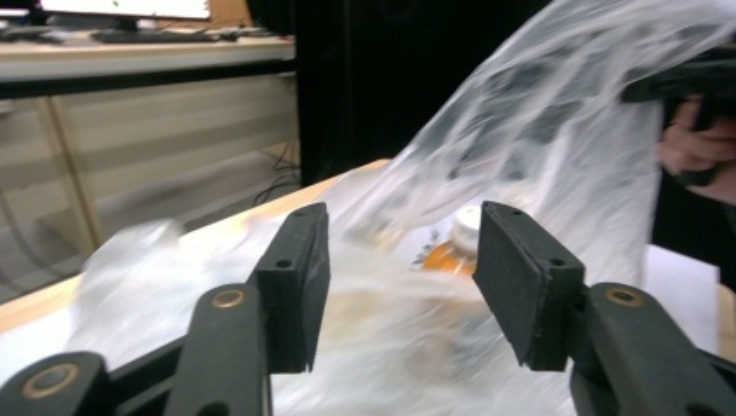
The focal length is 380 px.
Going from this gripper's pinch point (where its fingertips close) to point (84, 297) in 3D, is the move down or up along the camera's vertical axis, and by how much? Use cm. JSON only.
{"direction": "down", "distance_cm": 7.9}

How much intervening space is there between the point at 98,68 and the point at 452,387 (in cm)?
114.2

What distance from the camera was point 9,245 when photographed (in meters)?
1.38

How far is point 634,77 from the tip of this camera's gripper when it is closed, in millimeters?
264

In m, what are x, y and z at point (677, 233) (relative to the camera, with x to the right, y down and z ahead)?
(0.921, 0.074, 1.111)

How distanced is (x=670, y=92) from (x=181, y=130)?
158.1 centimetres

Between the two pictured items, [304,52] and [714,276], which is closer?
[714,276]

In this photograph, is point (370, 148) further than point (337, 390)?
Yes

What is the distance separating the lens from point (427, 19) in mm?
1445

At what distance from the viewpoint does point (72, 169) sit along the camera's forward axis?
125.8cm

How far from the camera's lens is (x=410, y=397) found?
29.5 centimetres

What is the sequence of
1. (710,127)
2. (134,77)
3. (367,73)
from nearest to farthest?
(710,127) < (134,77) < (367,73)

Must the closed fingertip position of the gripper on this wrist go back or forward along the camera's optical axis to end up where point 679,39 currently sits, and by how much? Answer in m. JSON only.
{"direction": "forward", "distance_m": 0.150}

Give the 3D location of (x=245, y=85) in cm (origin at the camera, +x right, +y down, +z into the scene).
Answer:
(-53.5, -53.6, 163.9)

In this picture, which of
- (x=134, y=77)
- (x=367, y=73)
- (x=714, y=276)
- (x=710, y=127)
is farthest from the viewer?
(x=367, y=73)

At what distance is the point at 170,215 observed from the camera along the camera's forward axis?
172.4 cm

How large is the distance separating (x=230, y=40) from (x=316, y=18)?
482 mm

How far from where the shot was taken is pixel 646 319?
0.198 ft

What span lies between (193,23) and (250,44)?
39.9 centimetres

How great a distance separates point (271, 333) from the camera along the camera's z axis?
0.246 ft

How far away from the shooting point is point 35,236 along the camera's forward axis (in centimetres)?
144.9

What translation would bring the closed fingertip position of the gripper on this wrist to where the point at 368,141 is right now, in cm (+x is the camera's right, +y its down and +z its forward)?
(-0.7, -32.5, 167.0)

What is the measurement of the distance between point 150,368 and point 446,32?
5.118 feet

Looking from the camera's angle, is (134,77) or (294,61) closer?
(134,77)

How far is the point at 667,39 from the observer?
264mm

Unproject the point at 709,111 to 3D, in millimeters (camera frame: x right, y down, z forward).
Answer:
(248, -70, 273)

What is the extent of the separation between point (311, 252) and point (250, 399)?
0.04 meters
